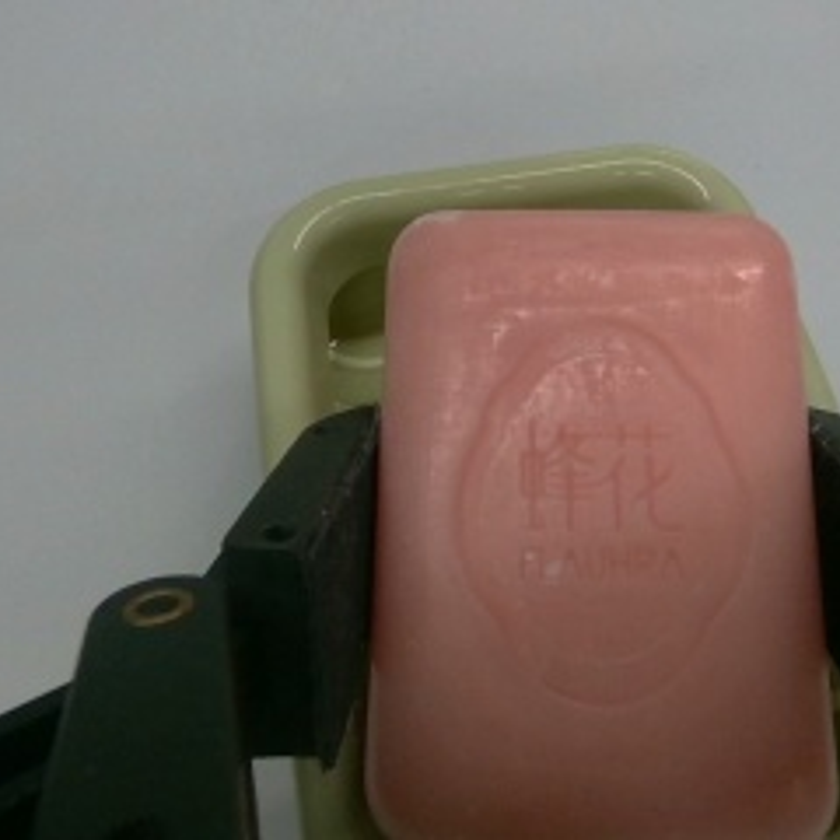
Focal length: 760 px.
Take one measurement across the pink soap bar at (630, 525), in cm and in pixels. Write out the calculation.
Physical size ≈ 4.6 cm
Edges: (379, 525), (813, 525)
Apparent size = 813 − 379 = 434 px
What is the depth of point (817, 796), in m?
0.072
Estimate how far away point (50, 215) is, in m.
0.161
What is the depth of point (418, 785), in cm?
7.1
